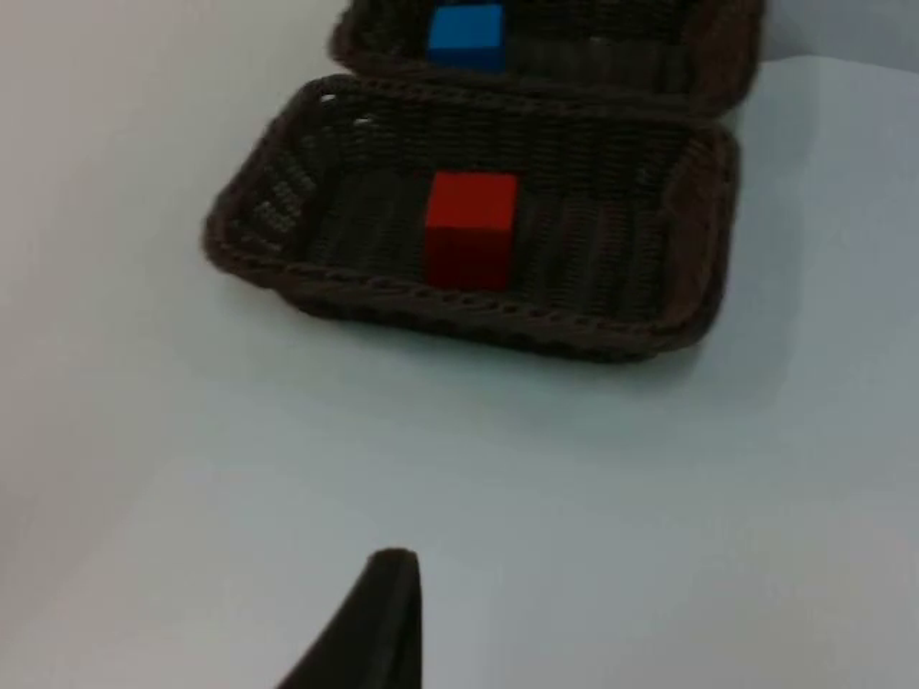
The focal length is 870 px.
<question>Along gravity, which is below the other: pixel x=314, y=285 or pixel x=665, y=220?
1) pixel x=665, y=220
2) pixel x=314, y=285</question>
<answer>1</answer>
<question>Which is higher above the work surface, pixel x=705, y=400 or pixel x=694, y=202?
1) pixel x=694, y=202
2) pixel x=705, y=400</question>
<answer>1</answer>
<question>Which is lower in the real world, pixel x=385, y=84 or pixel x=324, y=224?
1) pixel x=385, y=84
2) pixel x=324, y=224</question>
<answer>2</answer>
